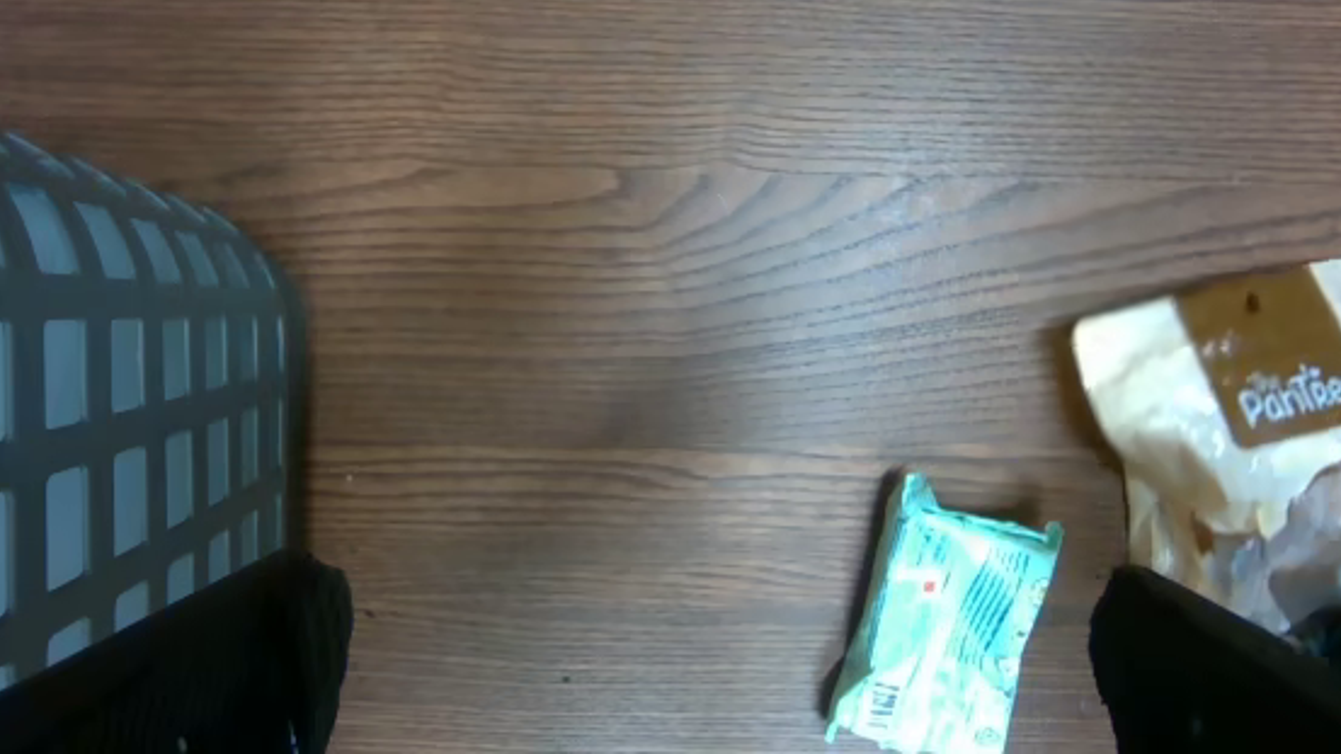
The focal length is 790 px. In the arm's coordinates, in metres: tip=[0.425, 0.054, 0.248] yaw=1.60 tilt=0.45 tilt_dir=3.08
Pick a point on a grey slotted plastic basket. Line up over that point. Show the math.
Grey slotted plastic basket: pixel (78, 440)
Going straight down, the gripper lands at: (684, 392)
Offset right in the picture ≈ -0.142 m
Offset up in the picture ≈ 0.004 m
Picture right, in the arm's axes = (cos(yaw), sin(yaw)) = (cos(1.60), sin(1.60)) = (-0.029, 1.000)
Picture up, in the arm's axes = (-sin(yaw), cos(yaw)) = (-1.000, -0.029)
Move = offset right × picture right + offset up × picture up = -0.142 × (-0.029, 1.000) + 0.004 × (-1.000, -0.029) = (0.000, -0.142) m
Goal = tip + move = (0.425, 0.054) + (0.000, -0.142) = (0.425, -0.088) m
Distance to move = √(0.000² + (-0.142)²) = 0.142 m
Lined up before moving (within 0.02 m)? 0.142 ≥ 0.02, so no
